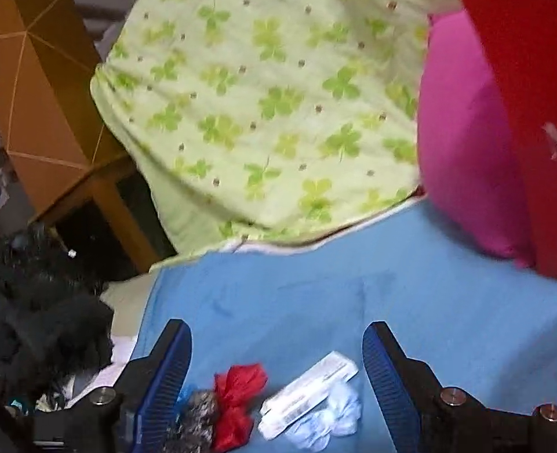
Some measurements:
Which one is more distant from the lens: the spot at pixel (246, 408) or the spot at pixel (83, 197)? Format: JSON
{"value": "spot at pixel (83, 197)"}
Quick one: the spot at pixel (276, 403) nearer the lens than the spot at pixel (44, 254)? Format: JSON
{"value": true}
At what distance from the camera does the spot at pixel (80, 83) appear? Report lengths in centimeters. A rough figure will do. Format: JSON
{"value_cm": 106}
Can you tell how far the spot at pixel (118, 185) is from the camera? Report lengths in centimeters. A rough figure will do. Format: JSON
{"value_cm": 108}
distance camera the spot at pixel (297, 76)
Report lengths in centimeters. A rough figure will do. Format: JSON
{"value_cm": 95}
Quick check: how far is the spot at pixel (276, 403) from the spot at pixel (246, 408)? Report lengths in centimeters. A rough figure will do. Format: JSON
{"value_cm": 7}
